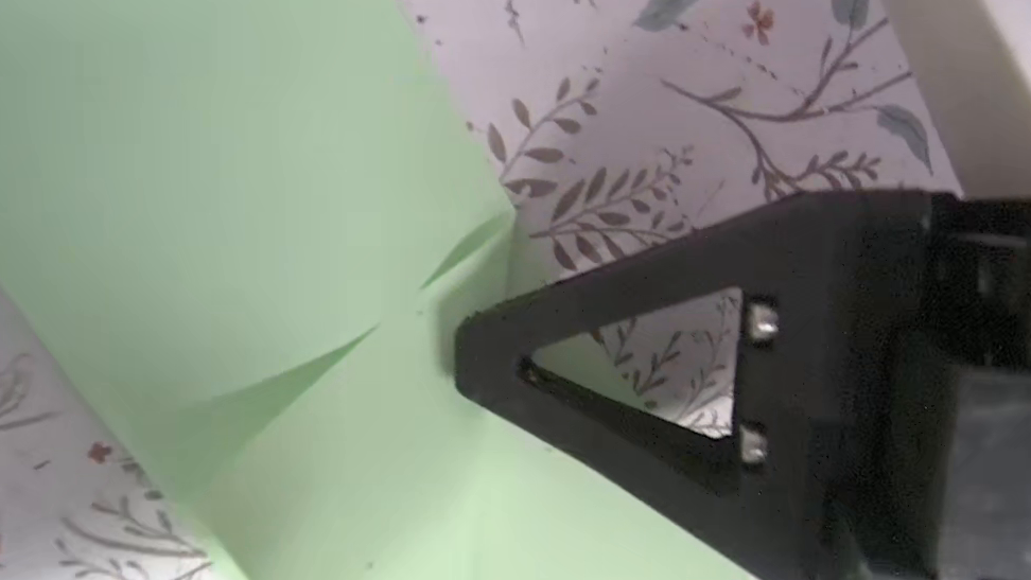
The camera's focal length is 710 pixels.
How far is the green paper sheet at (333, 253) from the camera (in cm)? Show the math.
Actual size ≈ 9.7 cm
Opposite edges: (108, 424), (475, 146)
Size in the image = √((475 - 108)² + (424 - 146)²) = 460 px
Depth = focal length · actual size / size in the image = 710 · 9.7 / 460 = 15.0 cm
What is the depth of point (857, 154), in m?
0.21
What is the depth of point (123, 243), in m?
0.14
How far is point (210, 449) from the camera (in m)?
0.15
